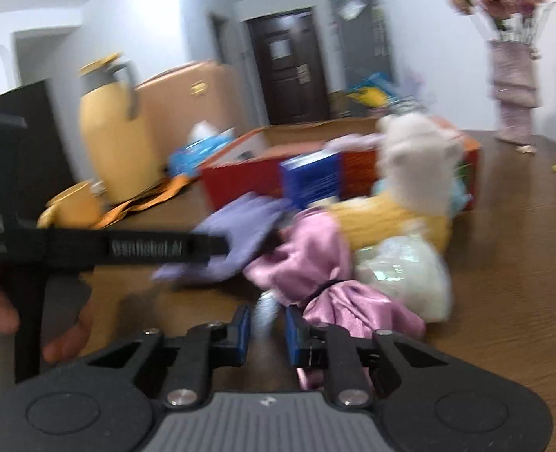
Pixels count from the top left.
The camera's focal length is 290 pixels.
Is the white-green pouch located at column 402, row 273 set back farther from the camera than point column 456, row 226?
No.
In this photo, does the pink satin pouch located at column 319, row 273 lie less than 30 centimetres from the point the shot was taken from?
Yes.
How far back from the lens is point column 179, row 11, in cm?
Approximately 223.6 centimetres.
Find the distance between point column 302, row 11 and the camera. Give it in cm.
Approximately 374.9 centimetres.
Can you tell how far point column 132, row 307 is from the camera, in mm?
Approximately 238 millimetres.
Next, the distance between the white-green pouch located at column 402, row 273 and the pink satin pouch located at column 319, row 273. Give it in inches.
Approximately 1.8 inches.
